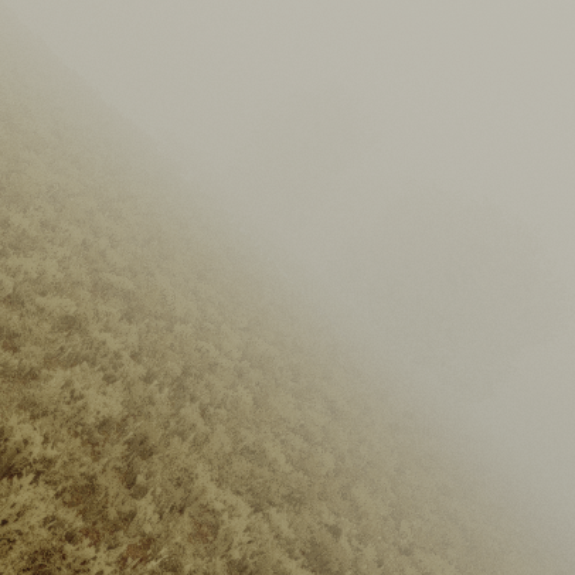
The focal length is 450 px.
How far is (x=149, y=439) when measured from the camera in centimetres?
613

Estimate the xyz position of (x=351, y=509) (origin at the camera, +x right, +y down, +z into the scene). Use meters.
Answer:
(1.32, 4.67, 10.03)

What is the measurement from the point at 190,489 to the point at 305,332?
49.1ft

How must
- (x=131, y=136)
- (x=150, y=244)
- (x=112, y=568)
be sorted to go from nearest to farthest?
(x=112, y=568) < (x=150, y=244) < (x=131, y=136)

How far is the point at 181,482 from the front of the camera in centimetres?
682

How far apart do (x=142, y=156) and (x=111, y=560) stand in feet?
76.4

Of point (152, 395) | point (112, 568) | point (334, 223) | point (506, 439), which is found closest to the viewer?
point (112, 568)

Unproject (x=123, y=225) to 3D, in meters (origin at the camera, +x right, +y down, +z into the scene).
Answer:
(-4.65, -1.76, 12.37)

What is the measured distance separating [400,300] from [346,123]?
20.8 m

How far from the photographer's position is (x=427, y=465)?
1843cm

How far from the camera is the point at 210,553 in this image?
6088mm

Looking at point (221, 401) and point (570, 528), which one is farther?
point (570, 528)

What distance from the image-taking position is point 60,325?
706 cm

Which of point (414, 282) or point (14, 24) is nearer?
point (14, 24)

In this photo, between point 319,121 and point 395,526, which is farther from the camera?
point 319,121

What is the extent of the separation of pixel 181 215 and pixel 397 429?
13.1 m

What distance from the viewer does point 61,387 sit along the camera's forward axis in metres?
6.11

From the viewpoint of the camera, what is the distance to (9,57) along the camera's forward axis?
18.6 m

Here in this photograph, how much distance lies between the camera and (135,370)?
7250mm

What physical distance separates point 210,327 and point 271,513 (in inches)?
255

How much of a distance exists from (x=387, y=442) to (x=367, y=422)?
897 mm
